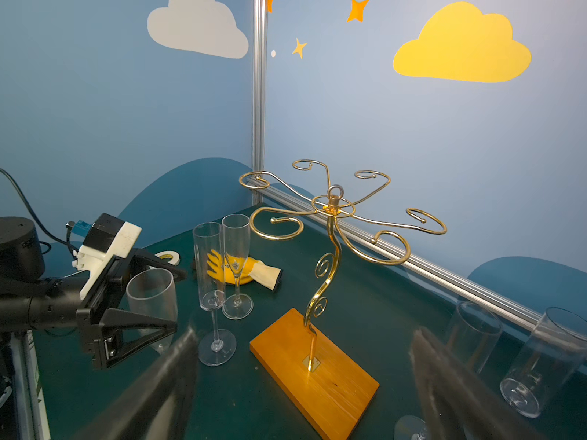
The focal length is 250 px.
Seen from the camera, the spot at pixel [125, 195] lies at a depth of 0.710 metres.
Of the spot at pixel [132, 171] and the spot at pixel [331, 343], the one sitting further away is the spot at pixel [132, 171].
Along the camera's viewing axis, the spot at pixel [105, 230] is 0.292 metres out.
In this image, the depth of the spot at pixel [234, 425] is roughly 0.398 metres.
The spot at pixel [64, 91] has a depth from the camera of 0.544 metres.
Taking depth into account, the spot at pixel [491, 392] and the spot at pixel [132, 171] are 0.831 metres apart.
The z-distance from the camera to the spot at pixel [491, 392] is 0.068 metres.
